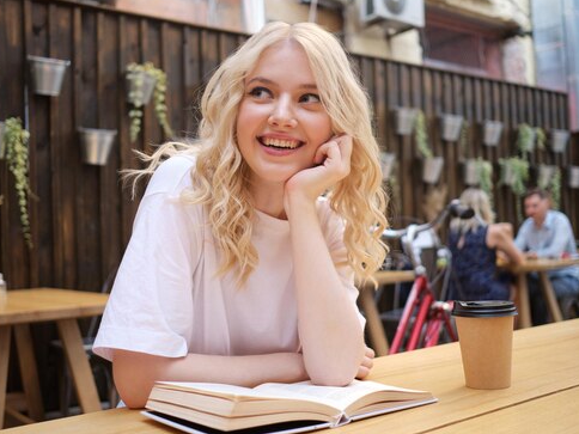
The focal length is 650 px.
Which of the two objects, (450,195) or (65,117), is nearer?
(65,117)

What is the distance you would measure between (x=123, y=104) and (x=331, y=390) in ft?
12.5

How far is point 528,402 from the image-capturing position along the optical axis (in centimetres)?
98

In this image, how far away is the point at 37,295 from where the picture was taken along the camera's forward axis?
10.9ft

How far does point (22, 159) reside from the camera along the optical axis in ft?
12.9

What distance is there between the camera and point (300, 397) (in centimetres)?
89

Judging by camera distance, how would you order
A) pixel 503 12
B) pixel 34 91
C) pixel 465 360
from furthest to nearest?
1. pixel 503 12
2. pixel 34 91
3. pixel 465 360

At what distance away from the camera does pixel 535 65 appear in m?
8.10

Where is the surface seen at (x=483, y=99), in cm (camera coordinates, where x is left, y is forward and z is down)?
(-208, 697, -125)

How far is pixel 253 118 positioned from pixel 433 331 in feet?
8.18

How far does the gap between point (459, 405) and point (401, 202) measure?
5167mm

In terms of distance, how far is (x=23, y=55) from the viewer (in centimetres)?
406

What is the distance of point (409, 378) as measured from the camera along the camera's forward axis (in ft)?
3.92

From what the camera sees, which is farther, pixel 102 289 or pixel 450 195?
pixel 450 195

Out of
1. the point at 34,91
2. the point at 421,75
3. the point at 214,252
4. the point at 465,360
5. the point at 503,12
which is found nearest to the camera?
the point at 465,360

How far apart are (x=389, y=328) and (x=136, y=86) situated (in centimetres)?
239

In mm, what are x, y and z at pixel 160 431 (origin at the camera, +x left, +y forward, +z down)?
(179, 893, 297)

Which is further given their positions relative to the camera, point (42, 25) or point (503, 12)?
point (503, 12)

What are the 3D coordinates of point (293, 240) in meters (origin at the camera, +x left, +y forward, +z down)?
(-0.01, 1.27, 0.05)

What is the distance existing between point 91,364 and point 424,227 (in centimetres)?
191

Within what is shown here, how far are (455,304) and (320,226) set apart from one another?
0.38 metres

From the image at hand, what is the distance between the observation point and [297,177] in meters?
1.31

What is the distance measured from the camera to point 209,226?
50.8 inches
